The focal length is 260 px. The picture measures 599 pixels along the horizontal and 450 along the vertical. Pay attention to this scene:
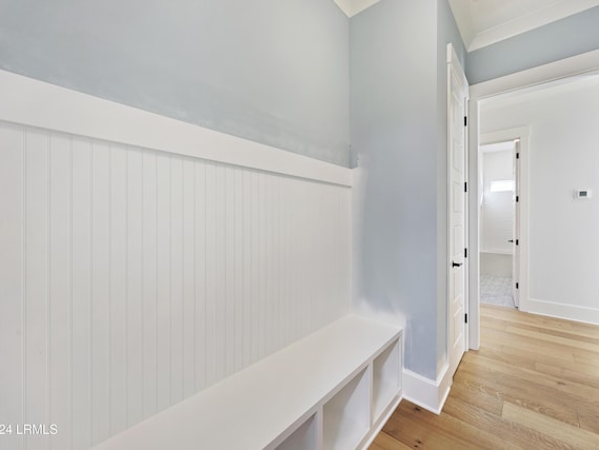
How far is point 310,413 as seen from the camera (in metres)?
1.03

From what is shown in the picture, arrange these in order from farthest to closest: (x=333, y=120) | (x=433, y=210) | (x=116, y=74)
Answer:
1. (x=333, y=120)
2. (x=433, y=210)
3. (x=116, y=74)

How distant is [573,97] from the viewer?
9.28 ft

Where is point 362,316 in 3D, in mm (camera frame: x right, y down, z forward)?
(458, 654, 1866)

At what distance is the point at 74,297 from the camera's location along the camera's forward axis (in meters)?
0.83

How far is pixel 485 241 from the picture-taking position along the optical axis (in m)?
6.30

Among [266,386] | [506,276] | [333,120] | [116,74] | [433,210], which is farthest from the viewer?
[506,276]

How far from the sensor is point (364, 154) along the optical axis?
6.03 ft

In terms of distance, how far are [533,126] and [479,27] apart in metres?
1.70

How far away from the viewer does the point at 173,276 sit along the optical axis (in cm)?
104

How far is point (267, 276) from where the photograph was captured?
4.56 ft

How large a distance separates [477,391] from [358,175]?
5.39ft

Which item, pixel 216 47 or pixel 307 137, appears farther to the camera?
pixel 307 137

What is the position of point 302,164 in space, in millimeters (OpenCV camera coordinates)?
(24, -351, 1544)

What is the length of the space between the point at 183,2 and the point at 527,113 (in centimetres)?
387

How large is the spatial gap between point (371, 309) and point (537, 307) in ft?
8.56

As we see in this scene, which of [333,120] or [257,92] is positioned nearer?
[257,92]

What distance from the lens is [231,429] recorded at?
0.93 m

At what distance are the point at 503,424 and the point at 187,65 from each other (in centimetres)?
236

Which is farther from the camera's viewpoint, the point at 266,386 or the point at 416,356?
the point at 416,356

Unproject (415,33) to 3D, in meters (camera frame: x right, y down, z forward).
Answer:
(0.72, -1.18, 1.60)

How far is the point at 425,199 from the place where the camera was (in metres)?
1.56

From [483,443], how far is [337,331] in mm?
890
